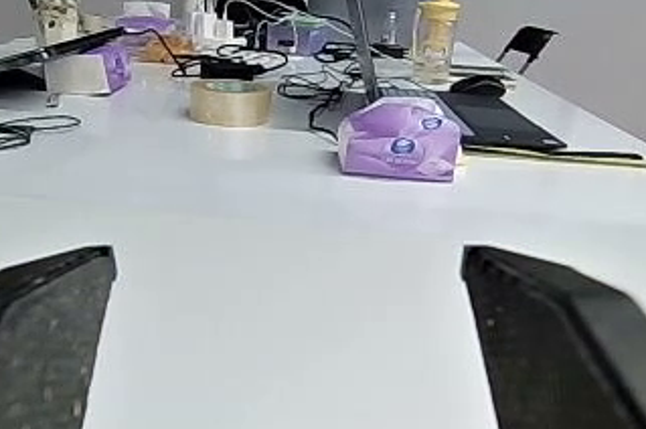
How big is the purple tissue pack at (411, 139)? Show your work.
Physical size ≈ 12.5 cm
Edges: (339, 139), (460, 139)
Apparent size = 460 - 339 = 121 px
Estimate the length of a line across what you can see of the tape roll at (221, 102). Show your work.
Physical size ≈ 10.4 cm
Edges: (191, 104), (270, 104)
Apparent size = 270 - 191 = 79 px
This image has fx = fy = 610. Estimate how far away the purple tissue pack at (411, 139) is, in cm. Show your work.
Distance = focal length * physical size / apparent size = 610 * 12.5 / 121 = 63.0 cm
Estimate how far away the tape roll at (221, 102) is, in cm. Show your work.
Distance = focal length * physical size / apparent size = 610 * 10.4 / 79 = 80.3 cm
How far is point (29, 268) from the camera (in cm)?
8.3
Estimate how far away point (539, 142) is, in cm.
79.4
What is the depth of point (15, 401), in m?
0.070
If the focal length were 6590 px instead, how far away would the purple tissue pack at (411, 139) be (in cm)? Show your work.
Distance = focal length * physical size / apparent size = 6590 * 12.5 / 121 = 680.8 cm
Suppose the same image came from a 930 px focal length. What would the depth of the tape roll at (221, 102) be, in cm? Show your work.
Distance = focal length * physical size / apparent size = 930 * 10.4 / 79 = 122.4 cm
